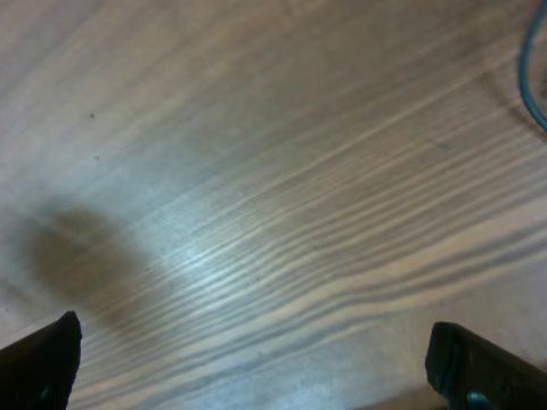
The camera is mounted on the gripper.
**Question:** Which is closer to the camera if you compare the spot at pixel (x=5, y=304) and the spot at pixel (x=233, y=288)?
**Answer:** the spot at pixel (x=233, y=288)

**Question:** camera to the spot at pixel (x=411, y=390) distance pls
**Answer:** approx. 12.2 inches

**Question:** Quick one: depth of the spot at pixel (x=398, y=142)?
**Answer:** approx. 12.1 inches

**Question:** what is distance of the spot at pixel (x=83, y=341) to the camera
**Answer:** approx. 16.5 inches

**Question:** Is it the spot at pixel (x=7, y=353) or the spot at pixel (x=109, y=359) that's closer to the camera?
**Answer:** the spot at pixel (x=7, y=353)

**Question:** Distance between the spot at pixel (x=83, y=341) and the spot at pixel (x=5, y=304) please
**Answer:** approx. 5.4 inches

